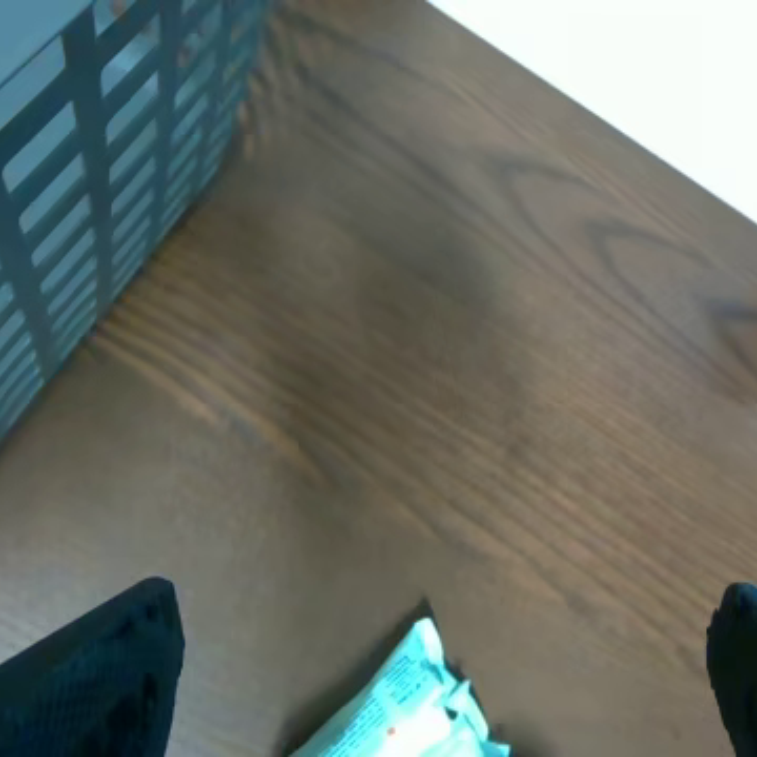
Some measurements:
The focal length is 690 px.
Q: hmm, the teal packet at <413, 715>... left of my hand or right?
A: Left
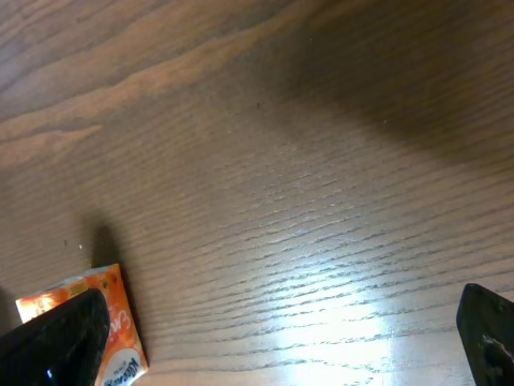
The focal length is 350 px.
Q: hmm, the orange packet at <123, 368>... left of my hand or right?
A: Left
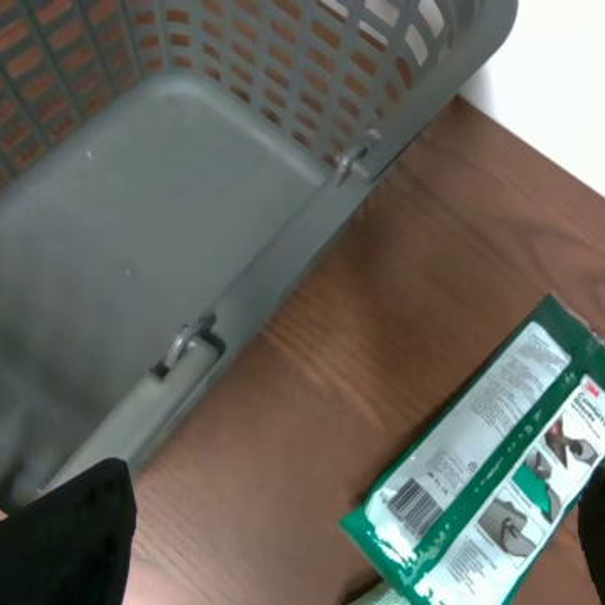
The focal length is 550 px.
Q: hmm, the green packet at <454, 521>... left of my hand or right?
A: Right
